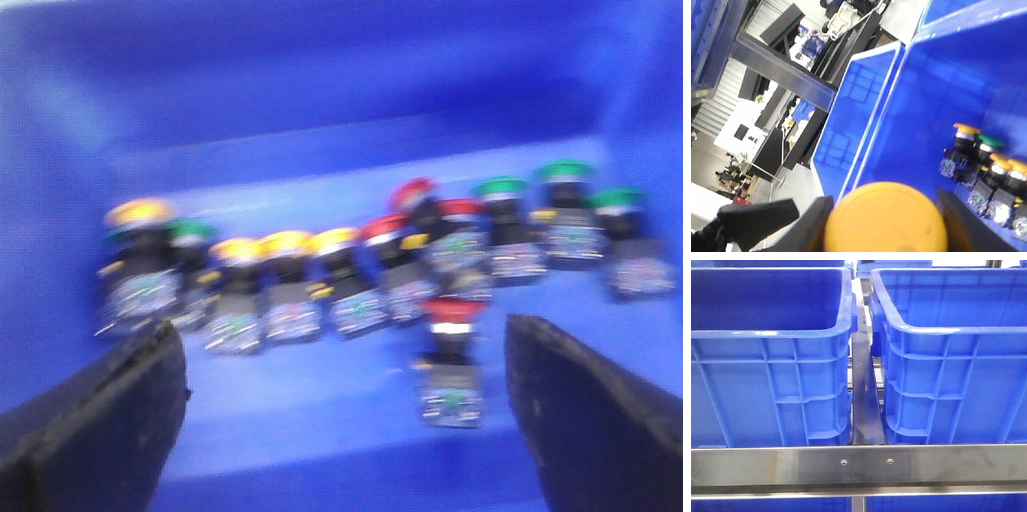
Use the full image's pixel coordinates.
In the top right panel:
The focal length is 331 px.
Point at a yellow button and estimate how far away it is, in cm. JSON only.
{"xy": [885, 238], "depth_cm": 9.6}
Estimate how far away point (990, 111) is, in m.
0.513
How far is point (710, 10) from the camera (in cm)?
76.5
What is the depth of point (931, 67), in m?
0.489
